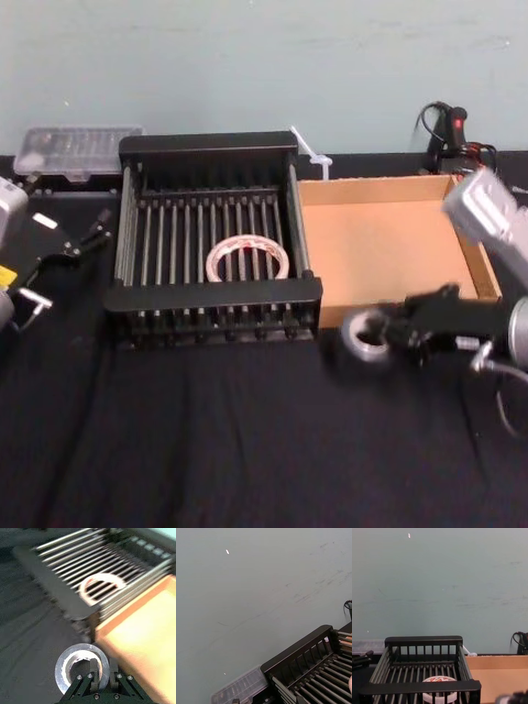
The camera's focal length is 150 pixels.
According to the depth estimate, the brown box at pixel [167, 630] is 26.7 centimeters from the camera.
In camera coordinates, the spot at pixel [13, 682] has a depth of 23.3 centimeters.
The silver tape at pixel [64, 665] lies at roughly 17.9 centimeters from the camera.
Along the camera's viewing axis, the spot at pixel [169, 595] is 31.6 centimeters out.
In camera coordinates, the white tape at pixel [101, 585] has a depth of 32.8 centimeters.
